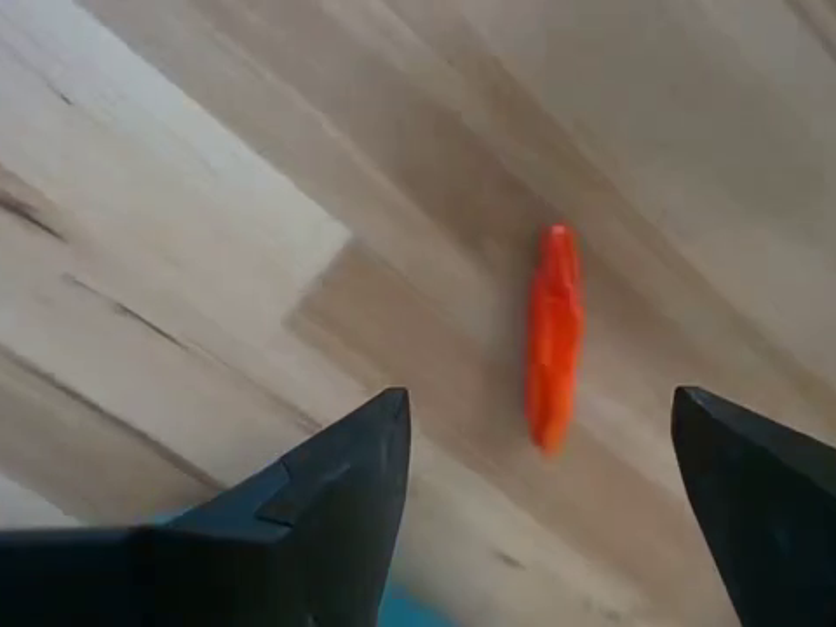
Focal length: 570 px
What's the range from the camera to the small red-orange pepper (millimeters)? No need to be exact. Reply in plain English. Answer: Somewhere near 137 mm.
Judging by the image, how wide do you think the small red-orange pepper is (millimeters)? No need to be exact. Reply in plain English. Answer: Probably around 13 mm.
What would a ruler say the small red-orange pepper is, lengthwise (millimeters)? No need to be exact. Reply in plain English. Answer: I make the small red-orange pepper about 59 mm.
